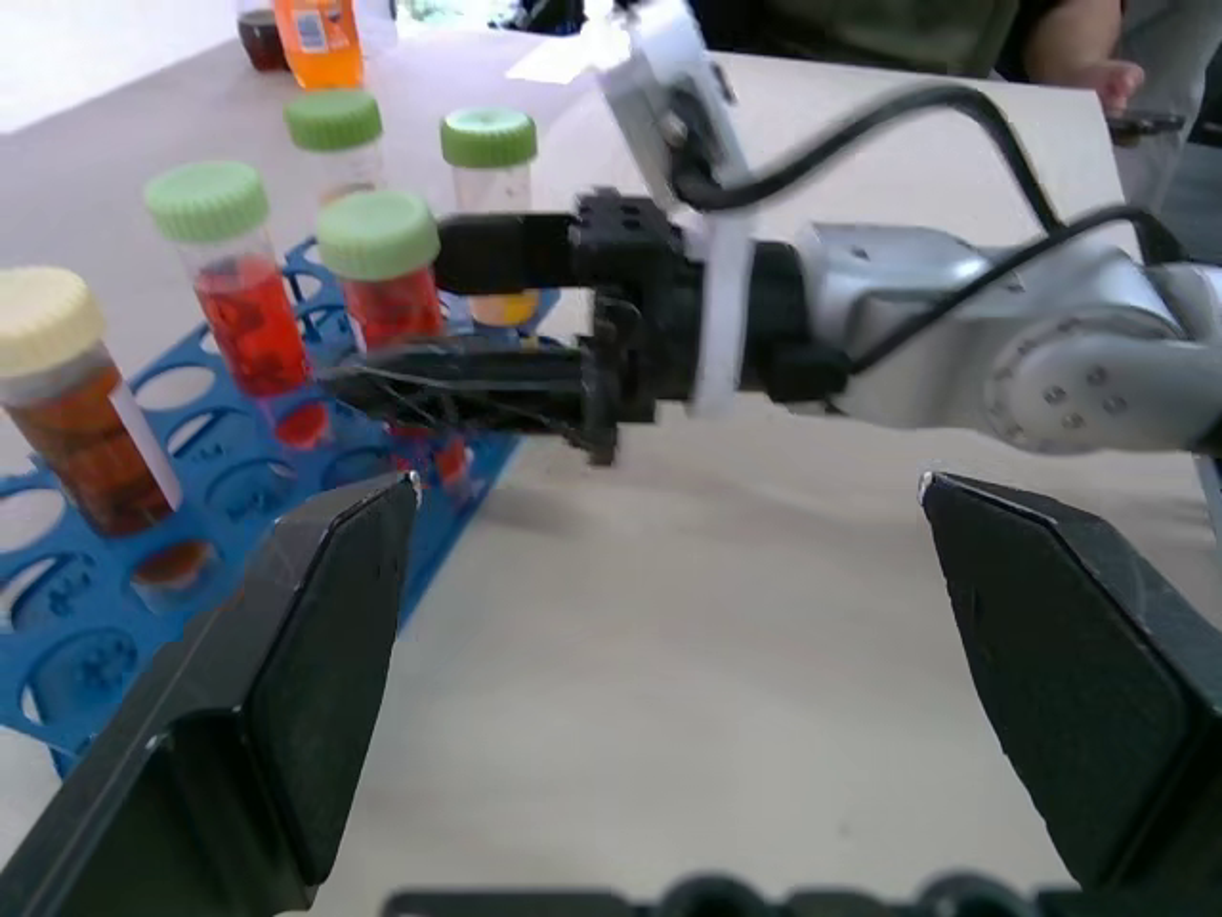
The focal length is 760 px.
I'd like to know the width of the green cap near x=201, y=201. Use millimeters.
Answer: 33 mm
